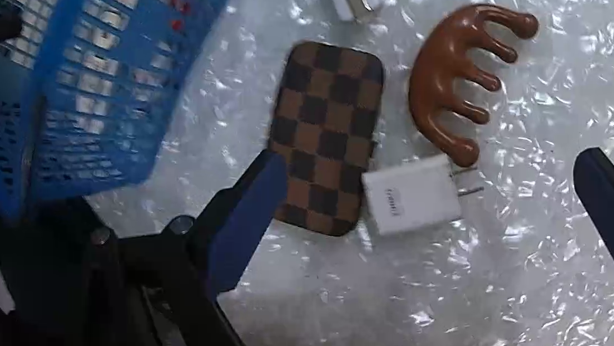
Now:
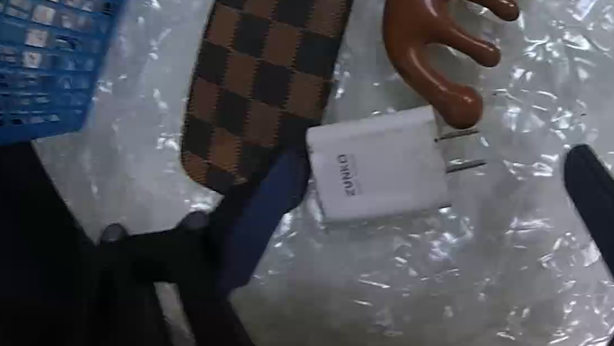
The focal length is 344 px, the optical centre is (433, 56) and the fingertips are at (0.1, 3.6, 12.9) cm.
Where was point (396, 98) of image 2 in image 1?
[419, 149]
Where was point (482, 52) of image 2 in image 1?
[476, 115]
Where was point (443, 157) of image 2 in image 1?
[455, 187]
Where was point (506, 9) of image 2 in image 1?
[491, 84]
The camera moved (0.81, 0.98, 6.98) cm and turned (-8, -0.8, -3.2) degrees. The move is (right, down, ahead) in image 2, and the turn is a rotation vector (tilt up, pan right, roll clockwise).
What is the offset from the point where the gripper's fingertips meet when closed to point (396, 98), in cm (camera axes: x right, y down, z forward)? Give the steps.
Match in image 1: (419, 149)
Lens distortion: small
With the camera's turn undone = (419, 149) rotated by (8, 0.8, 3.2) degrees = (420, 98)
Parallax in x = 420 - 396 = 24 px
Pixels from centre = 420 - 433 = -13 px
Depth = (focal length * move right - pixels from centre * move ahead) / parallax = (344 * 0.81 - (-13) * 6.98) / 24 = (278.64 - (-90.74)) / 24 = 369.38 / 24 = 15.4 cm
Right of the camera = (x - centre x) * depth / focal length = (396 - 433) * 15.4 / 344 = -1.7 cm
Down from the camera = (y - centre y) * depth / focal length = (98 - 56) * 15.4 / 344 = 1.9 cm
From the fingertips = (right, down, depth) - fingertips = (-1.7, 1.9, 15.4) - (0.1, 3.6, 12.9) = (-1.8, -1.7, 2.5) cm
Between the fingers? no
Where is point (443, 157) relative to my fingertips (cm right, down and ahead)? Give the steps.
Match in image 1: (455, 187)
Lens distortion: too large to triangulate
Depth ≈ 12.2 cm
Right of the camera = (x - centre x) * depth / focal length = (443 - 433) * 12.2 / 344 = 0.4 cm
Down from the camera = (y - centre y) * depth / focal length = (157 - 56) * 12.2 / 344 = 3.6 cm
From the fingertips = (right, down, depth) - fingertips = (0.4, 3.6, 12.2) - (0.1, 3.6, 12.9) = (0.3, 0.0, -0.7) cm
Between the fingers? yes
